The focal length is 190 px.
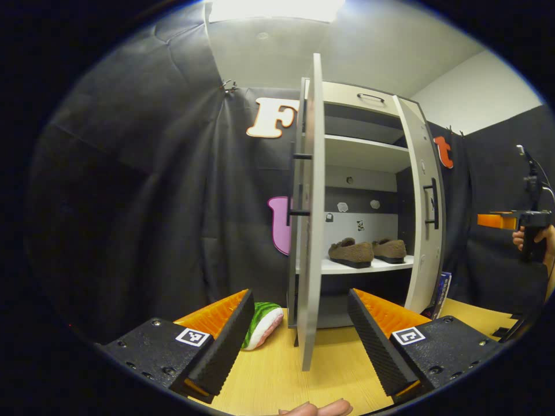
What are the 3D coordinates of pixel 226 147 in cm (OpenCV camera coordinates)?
(-25.0, -32.8, 81.8)

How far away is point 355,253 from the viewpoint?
46.5cm

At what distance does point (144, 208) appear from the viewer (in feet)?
1.46

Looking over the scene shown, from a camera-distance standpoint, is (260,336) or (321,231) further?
(260,336)

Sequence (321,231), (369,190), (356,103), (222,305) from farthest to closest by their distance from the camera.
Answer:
(369,190)
(356,103)
(321,231)
(222,305)

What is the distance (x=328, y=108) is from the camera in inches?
22.74

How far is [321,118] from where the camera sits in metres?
0.25

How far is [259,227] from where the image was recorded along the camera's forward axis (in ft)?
2.61

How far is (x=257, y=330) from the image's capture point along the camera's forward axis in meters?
0.45

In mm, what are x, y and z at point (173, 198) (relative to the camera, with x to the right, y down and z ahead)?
(-362, -38, 571)

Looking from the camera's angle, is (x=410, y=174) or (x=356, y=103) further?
(x=410, y=174)

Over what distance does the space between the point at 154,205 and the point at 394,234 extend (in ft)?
3.16

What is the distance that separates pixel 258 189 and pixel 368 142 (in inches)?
19.60

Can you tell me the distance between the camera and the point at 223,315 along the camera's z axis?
10.1 centimetres

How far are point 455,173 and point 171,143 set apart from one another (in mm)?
1428

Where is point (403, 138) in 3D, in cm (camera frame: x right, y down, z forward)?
(56.7, -37.2, 64.6)

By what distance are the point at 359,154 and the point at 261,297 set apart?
0.83m

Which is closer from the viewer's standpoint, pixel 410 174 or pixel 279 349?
pixel 279 349

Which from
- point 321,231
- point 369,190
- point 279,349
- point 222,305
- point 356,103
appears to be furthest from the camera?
point 369,190

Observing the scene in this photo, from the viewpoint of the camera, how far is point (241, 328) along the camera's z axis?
101 mm

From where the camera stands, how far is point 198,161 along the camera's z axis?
27.43 inches

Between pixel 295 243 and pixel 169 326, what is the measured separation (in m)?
0.42

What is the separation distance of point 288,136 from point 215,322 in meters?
0.87
